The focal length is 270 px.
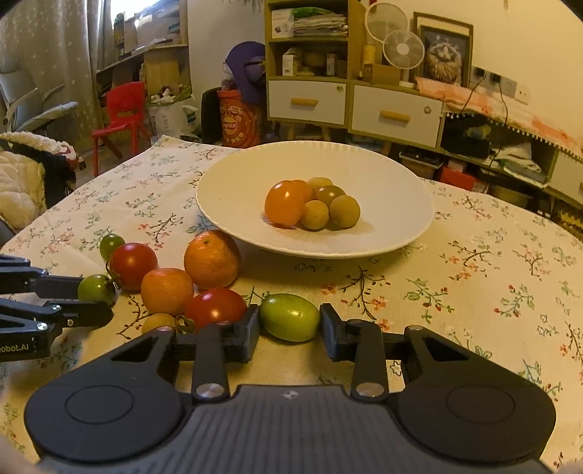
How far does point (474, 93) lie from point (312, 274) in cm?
111.7

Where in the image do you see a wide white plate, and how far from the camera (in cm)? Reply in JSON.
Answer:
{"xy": [226, 190], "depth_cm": 24.3}

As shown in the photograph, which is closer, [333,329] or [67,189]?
[333,329]

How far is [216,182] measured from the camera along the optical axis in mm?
242

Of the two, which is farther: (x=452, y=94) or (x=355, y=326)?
(x=452, y=94)

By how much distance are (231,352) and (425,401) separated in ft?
0.225

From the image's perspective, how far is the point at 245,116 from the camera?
50.56 inches

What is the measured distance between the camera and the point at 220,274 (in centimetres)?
17.7

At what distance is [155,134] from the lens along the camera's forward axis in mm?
1450

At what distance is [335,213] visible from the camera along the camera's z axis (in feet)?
0.734

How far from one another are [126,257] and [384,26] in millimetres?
1339

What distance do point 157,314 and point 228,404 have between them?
0.384 feet

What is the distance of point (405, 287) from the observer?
18.5 cm

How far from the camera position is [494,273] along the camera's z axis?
18.8 centimetres

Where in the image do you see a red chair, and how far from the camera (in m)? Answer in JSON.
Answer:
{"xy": [120, 113], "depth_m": 1.315}

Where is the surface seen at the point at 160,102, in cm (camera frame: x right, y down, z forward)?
(-76.0, -86.0, 130.7)

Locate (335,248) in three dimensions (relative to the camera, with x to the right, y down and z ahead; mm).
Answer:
(31, 0, 179)

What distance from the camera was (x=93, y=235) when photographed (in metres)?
0.248

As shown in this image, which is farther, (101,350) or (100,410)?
(101,350)
